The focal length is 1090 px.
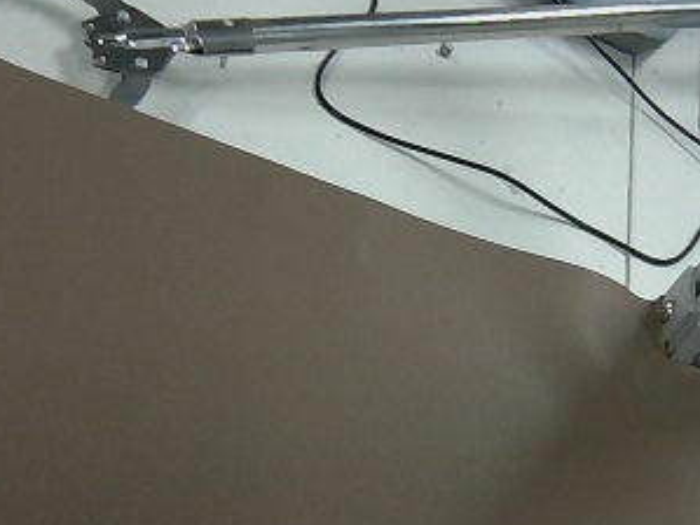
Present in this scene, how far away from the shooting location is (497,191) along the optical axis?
2.061 feet

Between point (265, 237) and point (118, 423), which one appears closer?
point (118, 423)

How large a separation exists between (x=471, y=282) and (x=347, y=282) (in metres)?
0.051

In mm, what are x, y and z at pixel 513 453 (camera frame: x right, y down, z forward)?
(56, 66, 369)

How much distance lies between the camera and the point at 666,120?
729mm

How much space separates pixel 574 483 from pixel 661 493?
35 mm

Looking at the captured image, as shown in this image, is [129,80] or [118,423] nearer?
[118,423]

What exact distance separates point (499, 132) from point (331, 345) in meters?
0.323

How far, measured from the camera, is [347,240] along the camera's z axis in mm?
411

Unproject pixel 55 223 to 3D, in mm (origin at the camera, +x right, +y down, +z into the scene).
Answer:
(-97, -12, 375)

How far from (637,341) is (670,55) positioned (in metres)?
0.422

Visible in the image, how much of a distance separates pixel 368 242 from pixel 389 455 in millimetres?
93

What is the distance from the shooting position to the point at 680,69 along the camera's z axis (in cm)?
77.6

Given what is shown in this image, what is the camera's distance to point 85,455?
0.322 m

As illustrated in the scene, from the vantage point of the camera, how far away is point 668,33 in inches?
29.90

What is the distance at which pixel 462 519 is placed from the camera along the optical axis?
0.346 metres

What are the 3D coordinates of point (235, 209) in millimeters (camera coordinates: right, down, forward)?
(-41, -19, 404)

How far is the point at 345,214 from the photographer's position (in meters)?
0.420

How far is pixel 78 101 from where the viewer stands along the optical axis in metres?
0.415

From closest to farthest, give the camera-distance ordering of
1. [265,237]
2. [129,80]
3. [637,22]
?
[265,237] < [129,80] < [637,22]

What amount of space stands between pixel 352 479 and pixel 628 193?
1.248 feet

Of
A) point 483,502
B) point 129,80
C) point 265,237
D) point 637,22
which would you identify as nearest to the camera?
point 483,502
